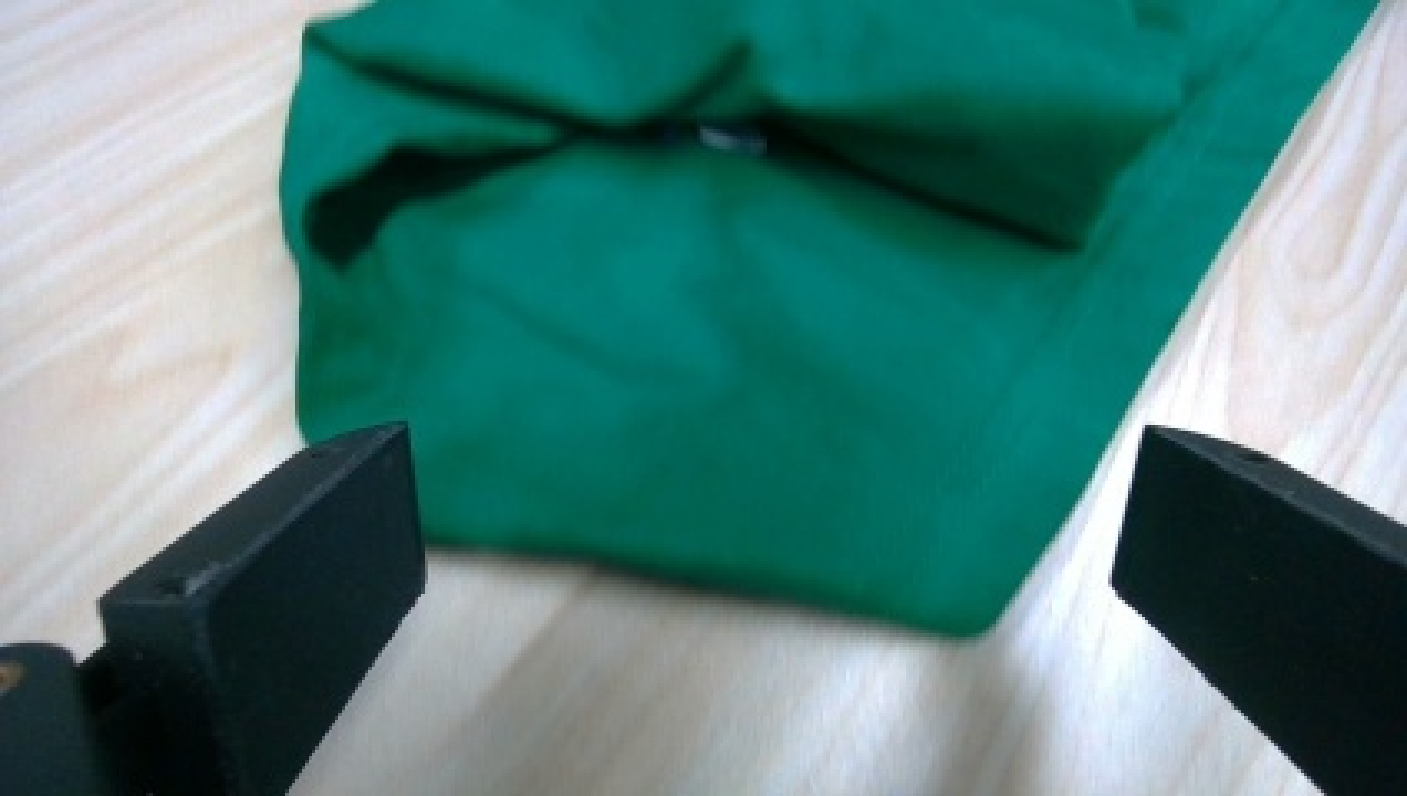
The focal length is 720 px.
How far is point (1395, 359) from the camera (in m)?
0.142
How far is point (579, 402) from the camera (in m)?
0.128
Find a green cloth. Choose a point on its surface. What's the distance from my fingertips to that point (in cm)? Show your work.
Where the fingertips would meet: at (765, 446), depth ≈ 11.4 cm
Green cloth: at (754, 369), depth ≈ 13.6 cm
Forward = object depth − fingertip depth = 13.6 − 11.4 = 2.2 cm
Right of the fingertips ≈ 0.0 cm
Down from the fingertips ≈ -1.3 cm
Total distance = √(forward² + right² + down²) = √(2.2² + 0.0² + (-1.3)²) = 2.6 cm
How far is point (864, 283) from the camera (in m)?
0.144
